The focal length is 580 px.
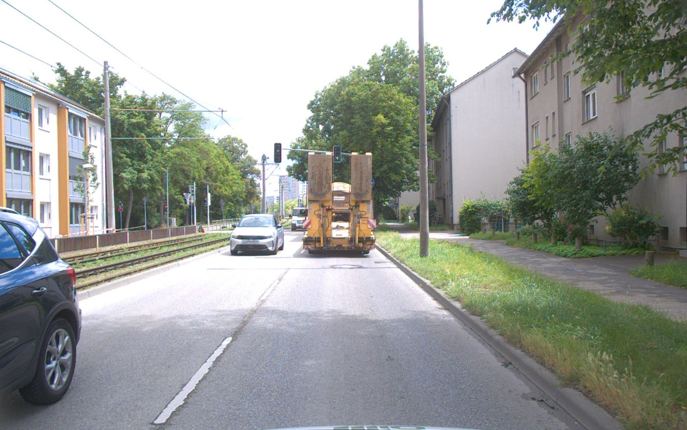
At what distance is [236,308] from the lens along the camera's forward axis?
30.5 ft

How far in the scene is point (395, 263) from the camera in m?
17.6

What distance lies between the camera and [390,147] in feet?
132

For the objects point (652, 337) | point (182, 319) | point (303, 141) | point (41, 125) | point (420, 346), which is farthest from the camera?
point (303, 141)

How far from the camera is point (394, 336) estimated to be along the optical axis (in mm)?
7260

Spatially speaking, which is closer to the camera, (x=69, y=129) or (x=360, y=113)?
(x=69, y=129)

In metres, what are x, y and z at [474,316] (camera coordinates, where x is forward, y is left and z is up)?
(7.88, -1.71, -1.37)

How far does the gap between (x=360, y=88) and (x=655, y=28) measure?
125 ft

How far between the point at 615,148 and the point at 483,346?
2626 mm

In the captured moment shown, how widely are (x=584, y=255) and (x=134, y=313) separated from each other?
1218 cm

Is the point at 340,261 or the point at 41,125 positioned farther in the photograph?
the point at 41,125

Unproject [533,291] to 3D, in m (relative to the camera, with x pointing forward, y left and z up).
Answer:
(9.17, -2.92, -1.21)

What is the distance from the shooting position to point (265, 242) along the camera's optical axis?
69.4ft

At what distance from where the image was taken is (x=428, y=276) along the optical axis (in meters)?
12.6

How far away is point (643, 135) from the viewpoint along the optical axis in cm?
518

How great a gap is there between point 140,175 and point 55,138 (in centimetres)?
882

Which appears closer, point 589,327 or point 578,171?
point 589,327

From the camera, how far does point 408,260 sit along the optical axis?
16.1 metres

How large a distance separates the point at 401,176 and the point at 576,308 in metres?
32.9

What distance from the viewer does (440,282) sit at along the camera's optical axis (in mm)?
11091

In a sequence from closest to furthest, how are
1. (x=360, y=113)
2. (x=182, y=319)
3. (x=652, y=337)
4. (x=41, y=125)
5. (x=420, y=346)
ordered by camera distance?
(x=652, y=337)
(x=420, y=346)
(x=182, y=319)
(x=41, y=125)
(x=360, y=113)

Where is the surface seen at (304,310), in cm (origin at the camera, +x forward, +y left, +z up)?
(913, 71, -149)

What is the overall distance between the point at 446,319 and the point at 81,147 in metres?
34.4
